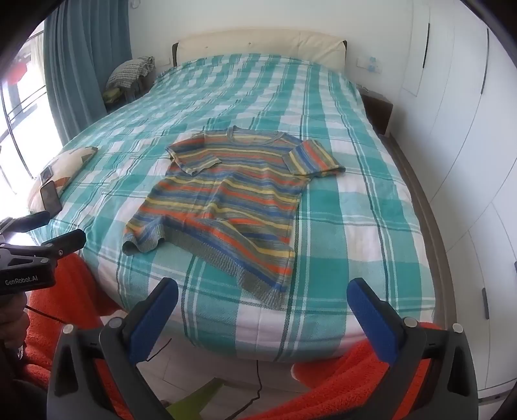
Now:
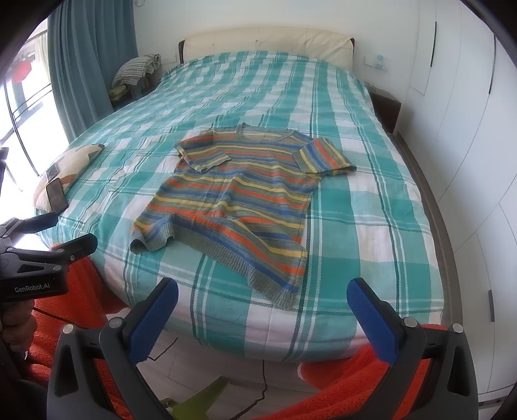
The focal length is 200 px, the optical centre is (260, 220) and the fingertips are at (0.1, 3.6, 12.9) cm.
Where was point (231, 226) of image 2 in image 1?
[220, 227]
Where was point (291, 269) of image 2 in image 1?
[279, 269]
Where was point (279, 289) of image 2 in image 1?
[267, 289]
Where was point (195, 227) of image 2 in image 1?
[185, 229]
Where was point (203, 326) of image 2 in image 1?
[194, 326]
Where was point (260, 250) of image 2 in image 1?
[248, 251]
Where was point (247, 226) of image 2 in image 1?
[236, 228]
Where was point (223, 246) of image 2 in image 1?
[212, 248]
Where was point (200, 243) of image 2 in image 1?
[190, 245]
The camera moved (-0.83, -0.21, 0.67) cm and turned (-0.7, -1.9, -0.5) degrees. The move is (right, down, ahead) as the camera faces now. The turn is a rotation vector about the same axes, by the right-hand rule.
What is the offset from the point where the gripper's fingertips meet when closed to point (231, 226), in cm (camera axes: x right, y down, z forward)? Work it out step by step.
Same point in image 1: (220, 227)
Lens distortion: small
Corrected for the turn = (220, 227) rotated by (0.7, 1.9, 0.5) degrees = (227, 224)
Disparity in x = 227 - 231 = -4 px, too small to triangulate
Depth by eye ≈ 33.2 cm
Right of the camera = (x - centre x) × depth / focal length = (231 - 260) × 33.2 / 200 = -4.8 cm
Down from the camera = (y - centre y) × depth / focal length = (226 - 220) × 33.2 / 200 = 1.0 cm
From the fingertips = (right, down, depth) - fingertips = (-4.8, 1.0, 33.2) - (0.1, 3.6, 12.9) = (-4.9, -2.6, 20.3) cm
Would the fingertips close on that exact spot? no
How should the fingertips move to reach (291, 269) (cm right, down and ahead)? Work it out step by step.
Same point in image 1: (279, 269)
Lens distortion: small
Corrected for the turn = (279, 269) rotated by (0.7, 1.9, 0.5) degrees = (285, 267)
Disparity in x = 285 - 291 = -6 px, too small to triangulate
Depth by eye ≈ 30.7 cm
Right of the camera ≈ 5.0 cm
Down from the camera ≈ 7.8 cm
From the fingertips = (right, down, depth) - fingertips = (5.0, 7.8, 30.7) - (0.1, 3.6, 12.9) = (4.9, 4.2, 17.8) cm
Would the fingertips close on that exact spot? no
